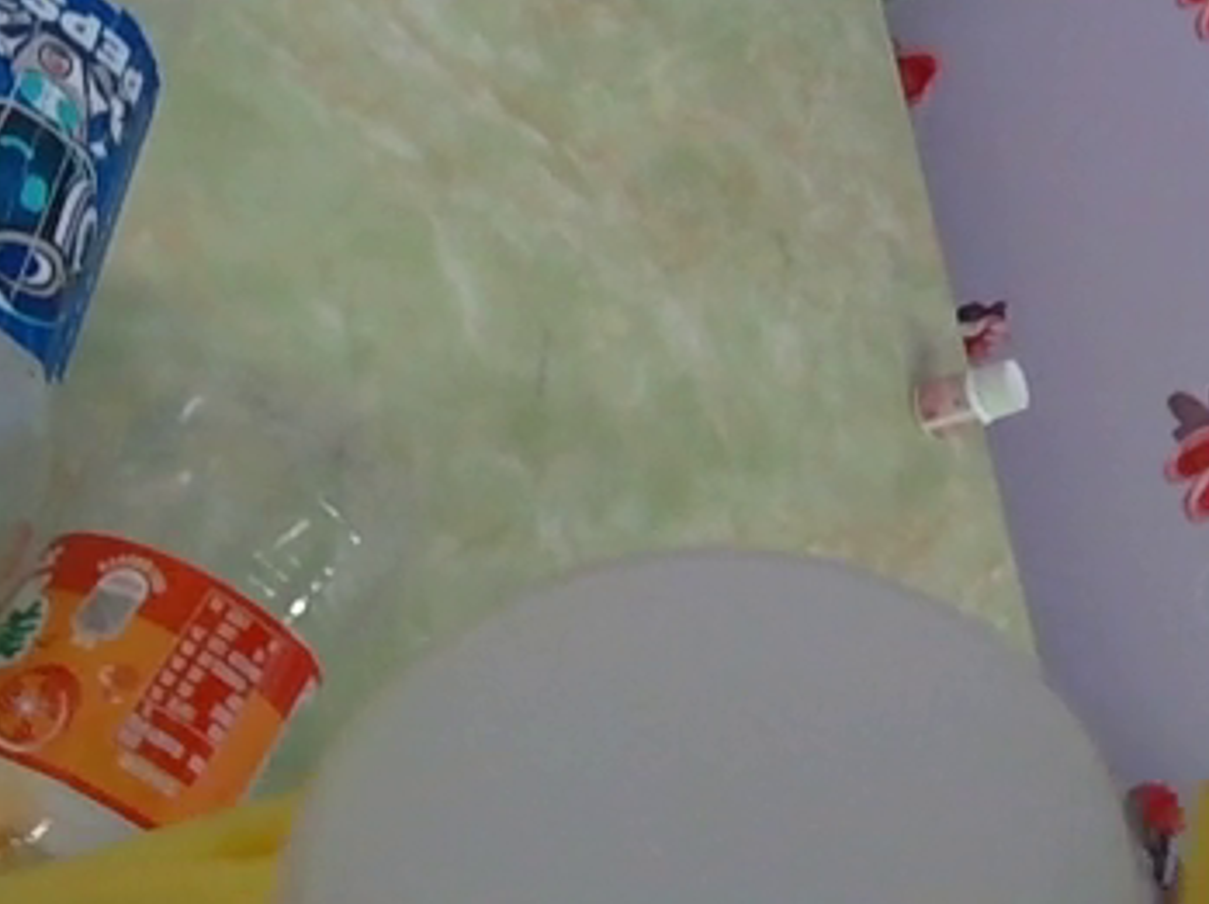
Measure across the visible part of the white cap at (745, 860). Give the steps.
True size ≈ 4.1 cm
Endpoints: (285, 860), (1131, 860)
Size in pixels = 1131 − 285 = 846 px
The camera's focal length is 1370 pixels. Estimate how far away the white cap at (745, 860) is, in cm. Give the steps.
Distance = focal length × true size ÷ size in pixels = 1370 × 4.1 ÷ 846 = 6.6 cm
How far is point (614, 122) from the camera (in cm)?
52.1
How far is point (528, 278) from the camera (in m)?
0.445
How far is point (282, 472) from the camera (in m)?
0.336
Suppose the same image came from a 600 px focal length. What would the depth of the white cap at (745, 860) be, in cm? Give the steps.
Distance = focal length × true size ÷ size in pixels = 600 × 4.1 ÷ 846 = 2.9 cm
